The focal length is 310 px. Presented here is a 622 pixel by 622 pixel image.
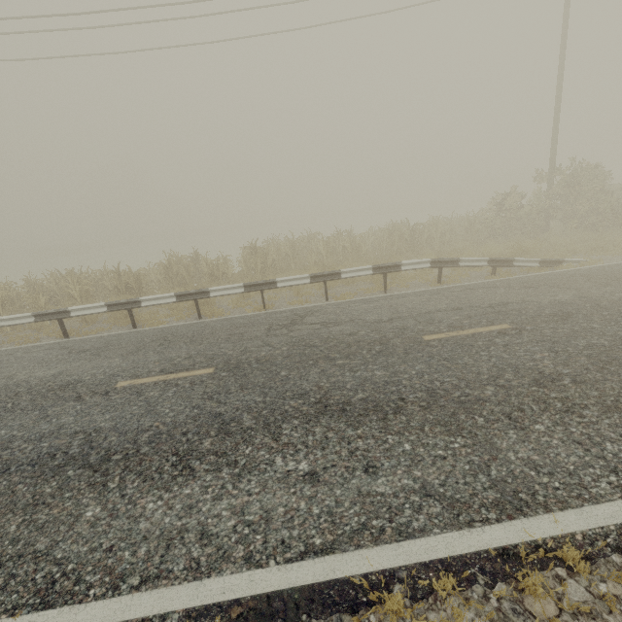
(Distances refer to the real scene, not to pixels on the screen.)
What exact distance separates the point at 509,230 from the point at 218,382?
17.6 metres

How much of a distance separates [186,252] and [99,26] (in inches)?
1172

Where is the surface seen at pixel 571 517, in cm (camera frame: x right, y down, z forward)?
(228, 180, 271)

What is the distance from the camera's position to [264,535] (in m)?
2.86

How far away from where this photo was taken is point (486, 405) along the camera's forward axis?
4.10 metres

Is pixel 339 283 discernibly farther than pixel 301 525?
Yes

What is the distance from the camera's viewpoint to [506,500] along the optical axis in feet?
9.57

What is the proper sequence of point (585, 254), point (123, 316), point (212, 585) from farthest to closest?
point (585, 254) > point (123, 316) > point (212, 585)

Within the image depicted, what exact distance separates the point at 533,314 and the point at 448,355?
2725mm

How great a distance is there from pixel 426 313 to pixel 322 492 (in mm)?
5289

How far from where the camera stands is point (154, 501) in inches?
130

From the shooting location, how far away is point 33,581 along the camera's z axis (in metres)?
2.70

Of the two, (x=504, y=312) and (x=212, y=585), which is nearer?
(x=212, y=585)

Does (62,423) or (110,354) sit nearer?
(62,423)

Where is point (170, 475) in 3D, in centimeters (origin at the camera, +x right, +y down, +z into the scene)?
(-162, 190, 360)

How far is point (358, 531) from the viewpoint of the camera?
2.80 m

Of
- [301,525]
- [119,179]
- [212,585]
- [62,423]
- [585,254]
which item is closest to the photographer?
[212,585]

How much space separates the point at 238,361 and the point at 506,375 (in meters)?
4.58

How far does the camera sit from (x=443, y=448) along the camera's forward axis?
139 inches

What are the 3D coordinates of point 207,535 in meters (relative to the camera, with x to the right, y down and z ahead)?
(-0.97, 2.10, 2.91)

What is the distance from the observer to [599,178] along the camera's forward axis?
47.1 ft

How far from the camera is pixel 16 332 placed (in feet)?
35.8

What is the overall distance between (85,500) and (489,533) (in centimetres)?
408
